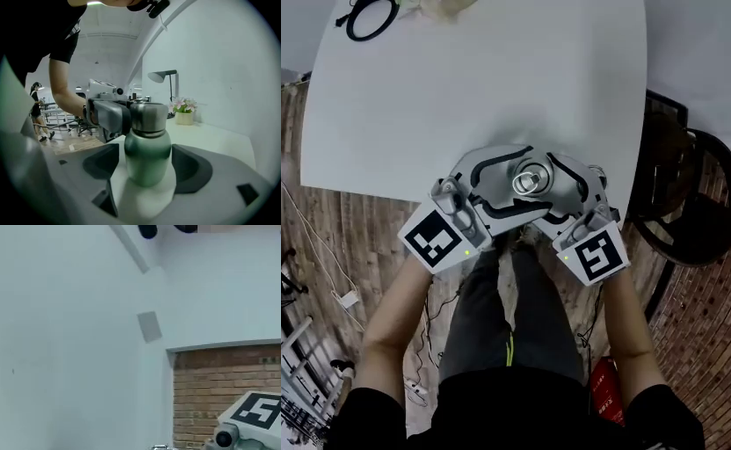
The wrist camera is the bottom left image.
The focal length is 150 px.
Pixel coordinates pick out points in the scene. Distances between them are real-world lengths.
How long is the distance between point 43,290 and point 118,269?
2.090 feet

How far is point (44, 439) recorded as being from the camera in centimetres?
41.2

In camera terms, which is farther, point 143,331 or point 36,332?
point 143,331

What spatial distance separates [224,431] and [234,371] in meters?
1.109

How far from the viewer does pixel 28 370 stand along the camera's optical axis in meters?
0.459

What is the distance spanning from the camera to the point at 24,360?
455 millimetres

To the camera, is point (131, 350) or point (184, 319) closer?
point (131, 350)

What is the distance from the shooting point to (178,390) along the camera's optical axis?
1156 mm

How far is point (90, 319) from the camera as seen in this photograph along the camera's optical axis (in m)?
0.787

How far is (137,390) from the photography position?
102.7cm

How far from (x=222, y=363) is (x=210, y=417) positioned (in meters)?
0.439

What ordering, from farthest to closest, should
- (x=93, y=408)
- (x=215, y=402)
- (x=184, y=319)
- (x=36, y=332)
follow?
(x=184, y=319), (x=215, y=402), (x=93, y=408), (x=36, y=332)

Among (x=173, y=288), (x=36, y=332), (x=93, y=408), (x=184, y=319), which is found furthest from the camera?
(x=173, y=288)

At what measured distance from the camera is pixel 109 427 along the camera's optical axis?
0.695 meters

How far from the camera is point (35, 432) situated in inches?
15.65

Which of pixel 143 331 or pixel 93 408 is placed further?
pixel 143 331

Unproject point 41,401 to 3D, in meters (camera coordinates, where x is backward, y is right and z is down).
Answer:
(-0.460, -0.352, 0.196)

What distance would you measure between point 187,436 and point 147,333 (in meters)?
0.872

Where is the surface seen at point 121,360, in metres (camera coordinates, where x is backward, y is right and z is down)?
(-0.937, -0.116, 0.133)

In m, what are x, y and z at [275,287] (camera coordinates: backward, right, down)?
(-1.025, 1.055, -0.494)

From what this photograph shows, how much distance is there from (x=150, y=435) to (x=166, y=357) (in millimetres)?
598

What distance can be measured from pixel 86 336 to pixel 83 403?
31.0cm

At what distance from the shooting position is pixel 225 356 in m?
1.101
